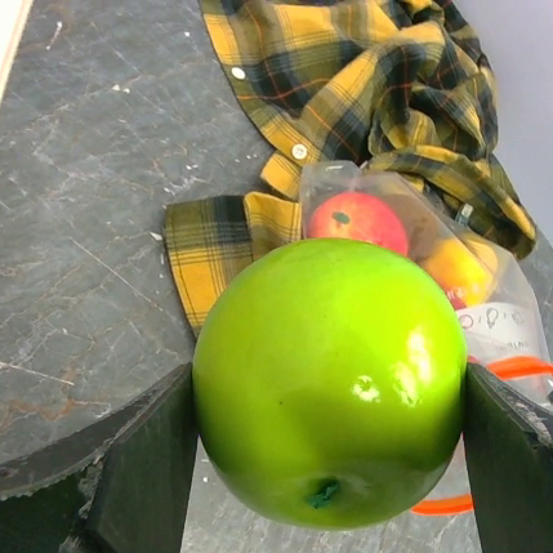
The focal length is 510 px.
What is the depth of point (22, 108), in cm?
32.7
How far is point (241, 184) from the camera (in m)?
0.410
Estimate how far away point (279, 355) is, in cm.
11.2
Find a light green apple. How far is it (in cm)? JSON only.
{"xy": [329, 355], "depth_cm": 11.0}
